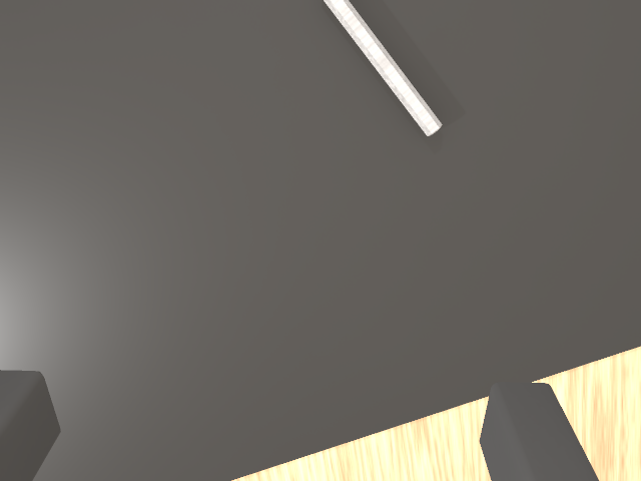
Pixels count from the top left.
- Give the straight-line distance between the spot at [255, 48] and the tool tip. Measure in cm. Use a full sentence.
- From the end effector fingertips to the spot at [255, 48] it is 11.2 centimetres.
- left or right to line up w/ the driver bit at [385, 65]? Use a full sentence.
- The driver bit at [385, 65] lies to the gripper's right.
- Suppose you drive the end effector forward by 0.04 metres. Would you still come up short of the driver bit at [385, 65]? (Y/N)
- Y.
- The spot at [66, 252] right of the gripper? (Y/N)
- N.
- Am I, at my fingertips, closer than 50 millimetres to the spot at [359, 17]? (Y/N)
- N.
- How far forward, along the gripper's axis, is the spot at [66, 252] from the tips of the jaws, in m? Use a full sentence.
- Ignoring sideways offset, the spot at [66, 252] is ahead of the fingertips along the approach axis by 0.090 metres.
